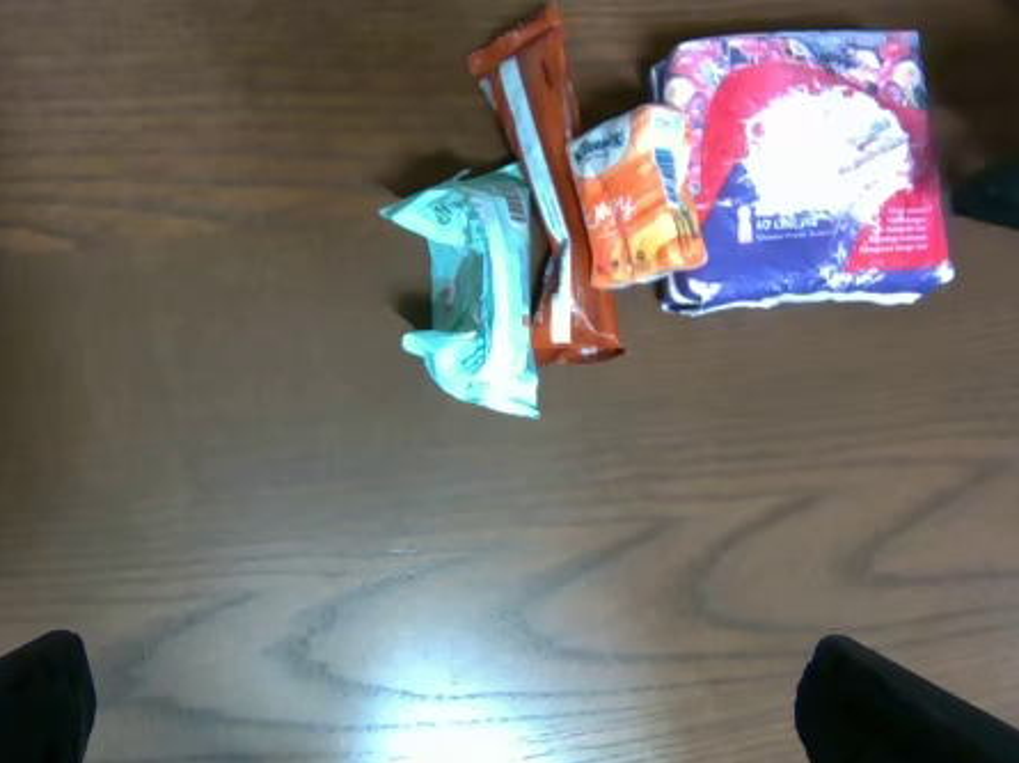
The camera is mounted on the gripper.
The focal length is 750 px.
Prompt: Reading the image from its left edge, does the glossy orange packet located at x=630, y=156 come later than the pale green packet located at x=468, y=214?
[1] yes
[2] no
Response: [1]

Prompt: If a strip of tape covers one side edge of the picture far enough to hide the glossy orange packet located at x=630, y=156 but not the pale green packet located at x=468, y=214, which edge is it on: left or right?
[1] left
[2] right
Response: [2]

